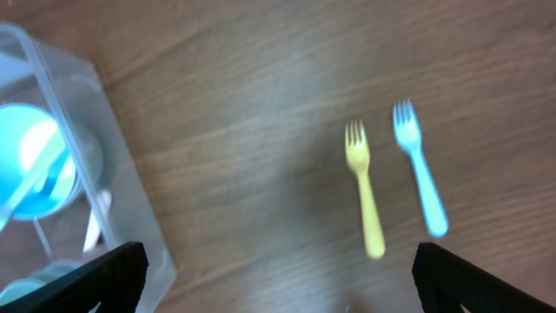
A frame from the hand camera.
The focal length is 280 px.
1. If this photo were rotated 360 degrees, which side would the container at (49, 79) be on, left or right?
left
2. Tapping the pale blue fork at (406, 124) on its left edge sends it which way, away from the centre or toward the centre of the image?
away from the centre
